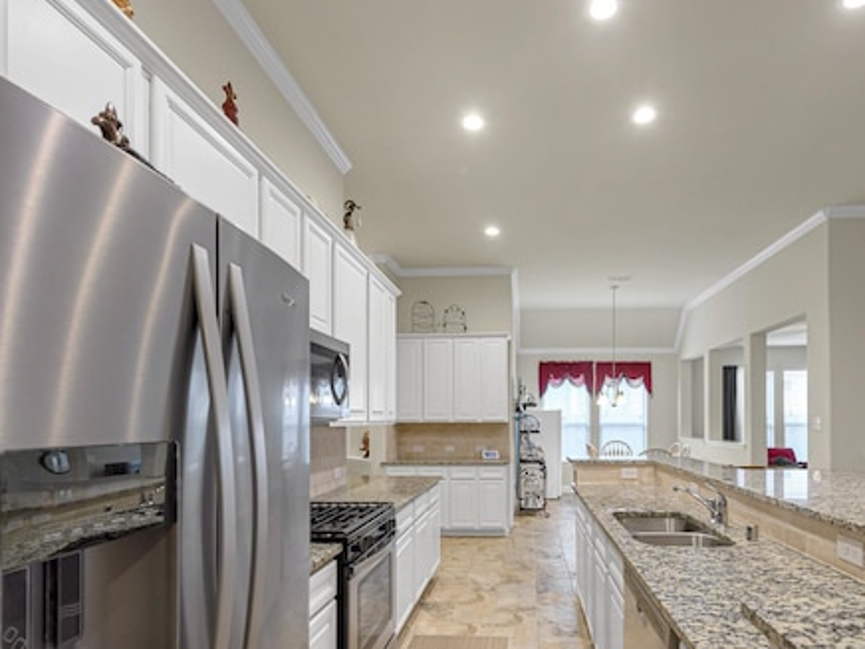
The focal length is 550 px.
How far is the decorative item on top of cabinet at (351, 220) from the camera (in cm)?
365.6
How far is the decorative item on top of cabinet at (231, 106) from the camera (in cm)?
224.2
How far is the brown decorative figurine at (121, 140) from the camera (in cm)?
123.5
